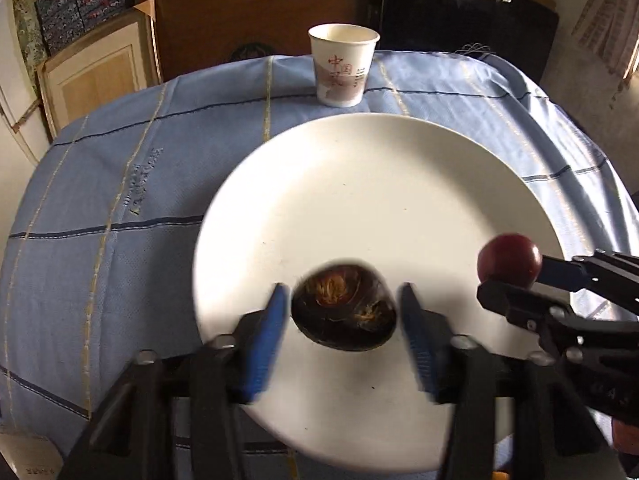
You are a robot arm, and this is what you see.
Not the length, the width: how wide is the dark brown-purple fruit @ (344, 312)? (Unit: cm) 4.4
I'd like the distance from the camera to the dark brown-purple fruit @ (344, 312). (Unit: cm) 10.3
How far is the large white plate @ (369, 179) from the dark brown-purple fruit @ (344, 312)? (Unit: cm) 14.0
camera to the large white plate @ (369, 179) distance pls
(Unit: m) 0.222
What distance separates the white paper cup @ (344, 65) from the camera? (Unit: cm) 24.4
